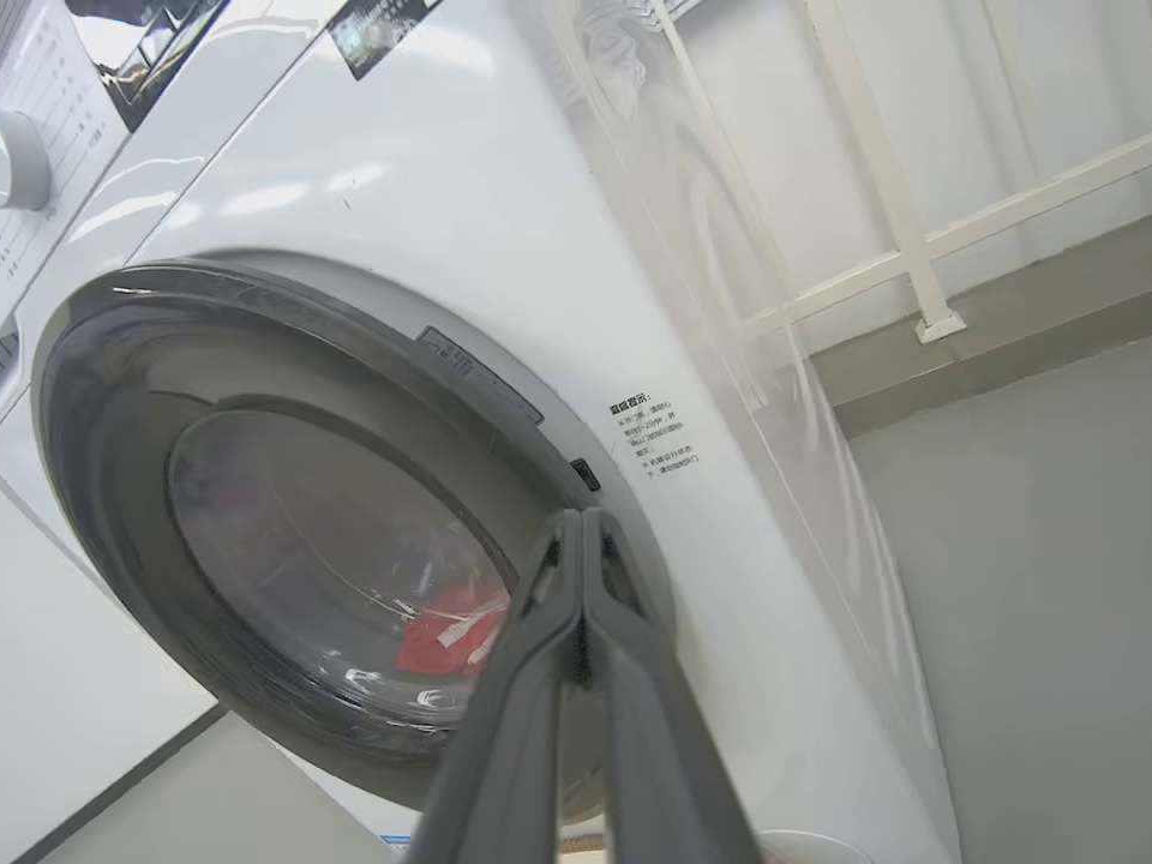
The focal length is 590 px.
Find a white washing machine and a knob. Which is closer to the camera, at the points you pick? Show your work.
White washing machine: pixel (321, 316), depth ≈ 25.9 cm
Knob: pixel (1, 139), depth ≈ 31.0 cm
Comparison: 25.9 < 31.0
Answer: white washing machine
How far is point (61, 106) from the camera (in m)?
0.305
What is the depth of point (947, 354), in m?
0.867
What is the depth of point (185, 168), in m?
0.294
